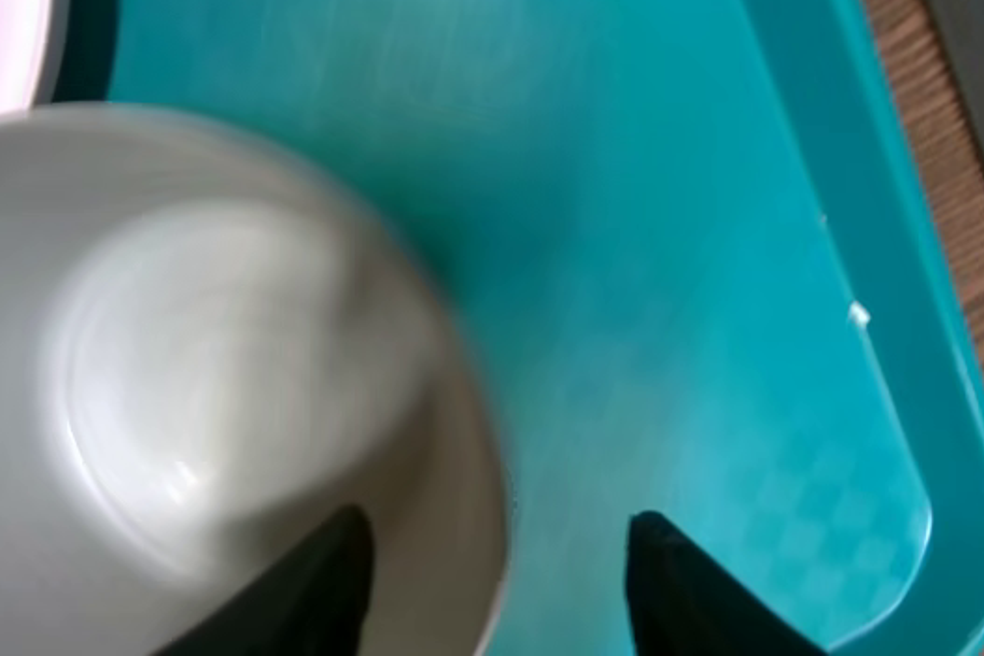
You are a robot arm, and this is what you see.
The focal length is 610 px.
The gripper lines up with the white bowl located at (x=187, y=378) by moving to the left.
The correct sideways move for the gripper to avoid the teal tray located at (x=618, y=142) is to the left.
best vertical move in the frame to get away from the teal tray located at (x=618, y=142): down
